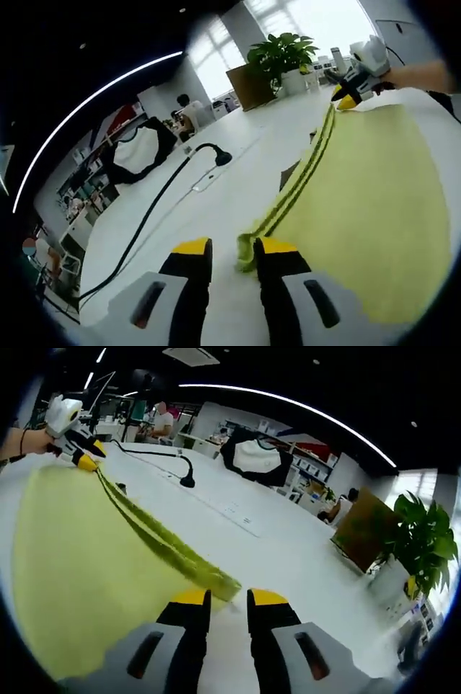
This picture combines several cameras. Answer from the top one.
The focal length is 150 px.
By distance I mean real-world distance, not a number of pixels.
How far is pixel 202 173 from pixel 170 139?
0.62 m

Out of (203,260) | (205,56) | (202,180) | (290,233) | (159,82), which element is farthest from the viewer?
(159,82)

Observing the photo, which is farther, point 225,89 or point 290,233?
point 225,89

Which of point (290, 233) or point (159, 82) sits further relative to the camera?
point (159, 82)

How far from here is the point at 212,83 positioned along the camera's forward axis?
3.34 m

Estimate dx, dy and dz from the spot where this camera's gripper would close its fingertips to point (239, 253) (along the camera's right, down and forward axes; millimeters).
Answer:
(6, 24, -2)

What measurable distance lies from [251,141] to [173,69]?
521.2 centimetres

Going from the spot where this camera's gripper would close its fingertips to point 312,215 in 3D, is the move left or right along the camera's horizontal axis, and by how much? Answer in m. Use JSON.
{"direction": "right", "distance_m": 0.073}

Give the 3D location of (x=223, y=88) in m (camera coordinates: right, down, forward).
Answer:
(-0.287, -1.974, 3.223)

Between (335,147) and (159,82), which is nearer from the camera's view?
(335,147)

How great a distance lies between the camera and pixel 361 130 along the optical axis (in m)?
0.18

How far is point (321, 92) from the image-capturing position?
52.4cm

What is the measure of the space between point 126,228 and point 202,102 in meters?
4.39

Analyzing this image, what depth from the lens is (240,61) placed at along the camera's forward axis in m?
2.42

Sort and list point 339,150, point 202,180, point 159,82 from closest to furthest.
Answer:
point 339,150 < point 202,180 < point 159,82

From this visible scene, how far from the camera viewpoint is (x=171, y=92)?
4361 mm

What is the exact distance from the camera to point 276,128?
0.36 m

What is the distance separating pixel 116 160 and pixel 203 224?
793 mm

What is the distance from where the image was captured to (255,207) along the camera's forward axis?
6.82 inches

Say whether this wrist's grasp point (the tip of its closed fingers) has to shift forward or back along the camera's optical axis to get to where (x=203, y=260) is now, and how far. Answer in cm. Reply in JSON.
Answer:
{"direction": "back", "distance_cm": 4.8}

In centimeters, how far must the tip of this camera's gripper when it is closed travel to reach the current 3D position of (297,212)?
6.4

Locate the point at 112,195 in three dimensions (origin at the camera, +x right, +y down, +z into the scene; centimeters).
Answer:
(-372.6, 74.2, 342.6)

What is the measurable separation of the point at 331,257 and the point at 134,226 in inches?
14.15

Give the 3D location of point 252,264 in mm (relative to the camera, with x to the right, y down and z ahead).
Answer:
(15, 81, 113)

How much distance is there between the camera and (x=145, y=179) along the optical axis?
22.65 inches

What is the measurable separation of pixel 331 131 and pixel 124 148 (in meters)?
0.95

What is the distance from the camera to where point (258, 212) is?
0.17 m
